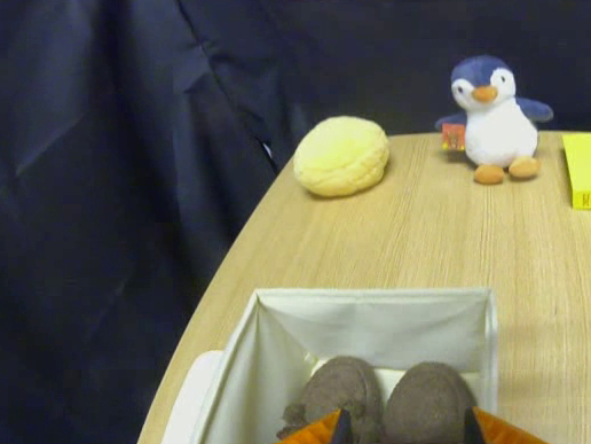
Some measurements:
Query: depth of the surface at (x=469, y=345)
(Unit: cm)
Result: 26.0 centimetres
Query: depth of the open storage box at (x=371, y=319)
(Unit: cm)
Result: 28.1 centimetres
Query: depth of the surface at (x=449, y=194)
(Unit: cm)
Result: 55.4 centimetres
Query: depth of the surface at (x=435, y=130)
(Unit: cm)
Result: 81.4 centimetres
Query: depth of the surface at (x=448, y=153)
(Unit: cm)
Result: 64.0 centimetres
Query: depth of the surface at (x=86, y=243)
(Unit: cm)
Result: 76.2 centimetres
